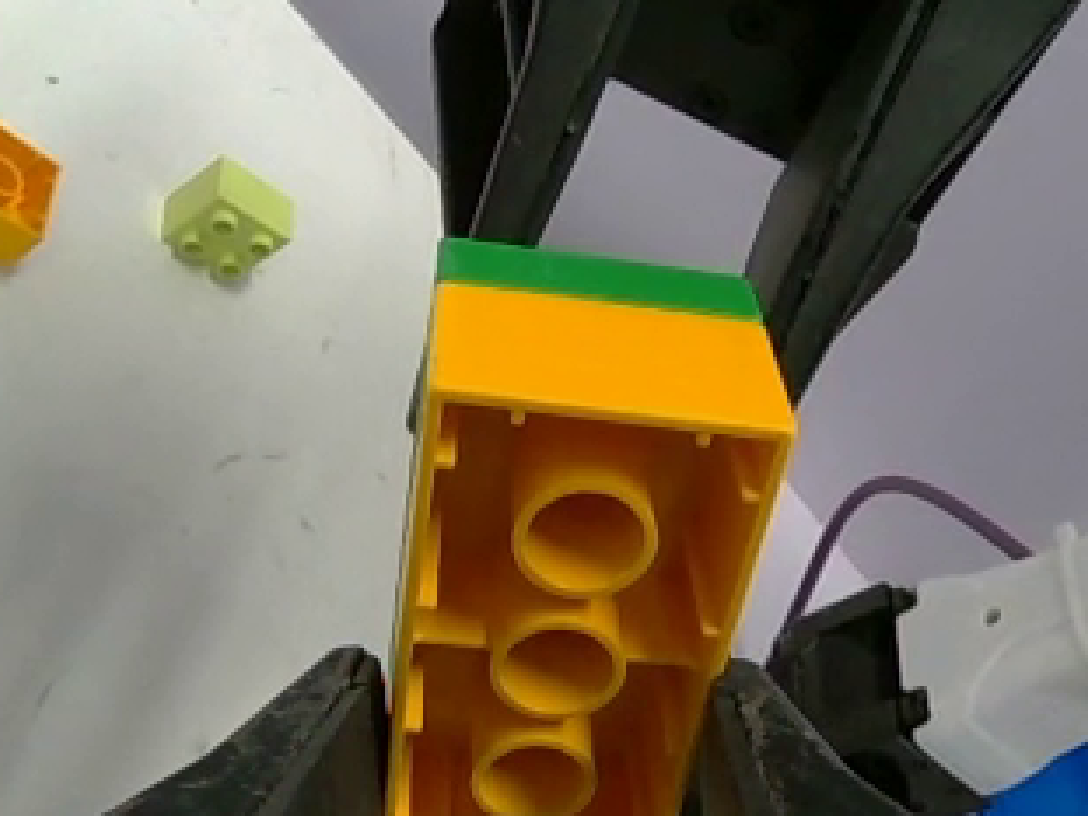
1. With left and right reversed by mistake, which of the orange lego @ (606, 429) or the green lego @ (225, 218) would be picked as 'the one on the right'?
The green lego
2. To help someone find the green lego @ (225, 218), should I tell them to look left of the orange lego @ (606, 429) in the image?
Yes
